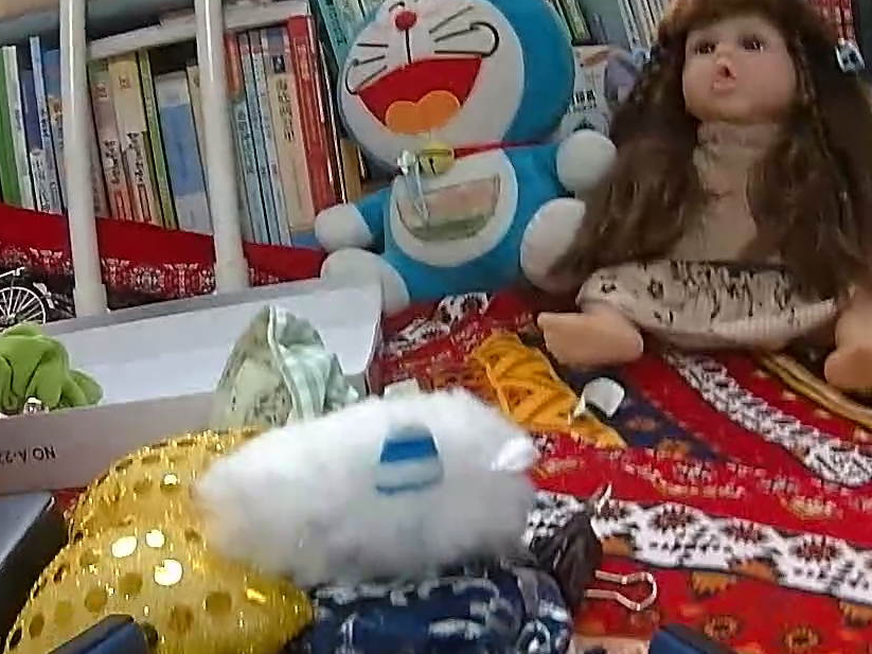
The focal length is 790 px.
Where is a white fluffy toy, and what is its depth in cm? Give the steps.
Position in the image: (373, 501)
Endpoints: (204, 525), (532, 464)
Apparent span = sqrt((532 - 204)^2 + (525 - 464)^2) = 334 px
Physical span ≈ 7.7 cm
Distance = focal length * physical span / apparent span = 790 * 7.7 / 334 = 18.2 cm
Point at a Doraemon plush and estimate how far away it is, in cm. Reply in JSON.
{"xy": [458, 120], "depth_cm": 47.6}
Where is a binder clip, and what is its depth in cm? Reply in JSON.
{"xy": [616, 586], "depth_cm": 21.6}
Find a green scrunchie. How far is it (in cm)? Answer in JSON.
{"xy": [11, 385], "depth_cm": 33.5}
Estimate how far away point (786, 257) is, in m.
0.36
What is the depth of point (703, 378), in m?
0.36
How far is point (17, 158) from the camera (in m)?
0.57
